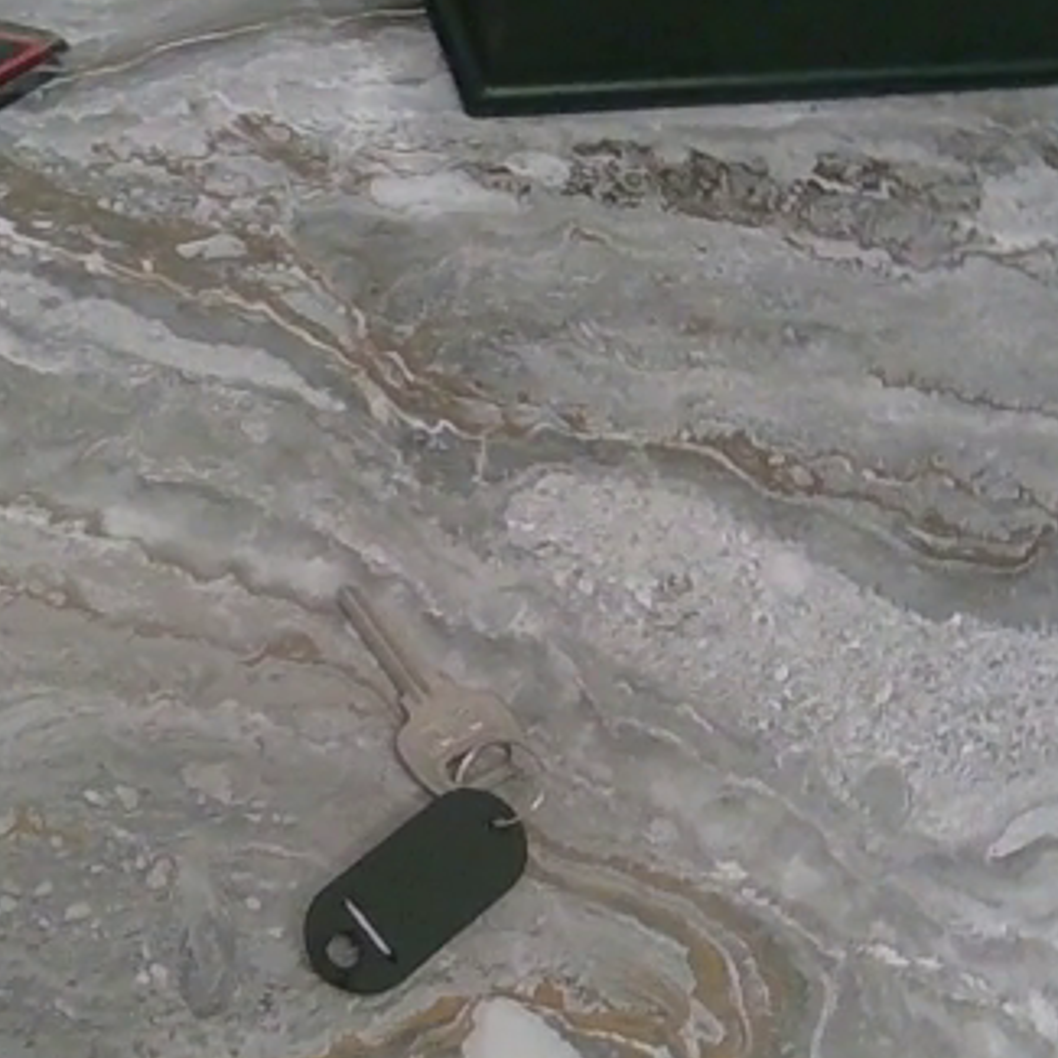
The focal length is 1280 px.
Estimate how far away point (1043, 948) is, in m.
0.251
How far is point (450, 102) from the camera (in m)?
0.350
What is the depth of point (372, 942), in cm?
23.2
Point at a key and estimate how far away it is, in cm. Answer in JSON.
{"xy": [460, 737], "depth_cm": 25.8}
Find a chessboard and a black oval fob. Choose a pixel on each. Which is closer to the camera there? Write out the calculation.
Chessboard: at (568, 8), depth ≈ 33.1 cm
Black oval fob: at (450, 861), depth ≈ 24.1 cm
Compare the depths: 24.1 < 33.1
Closer to the camera: black oval fob
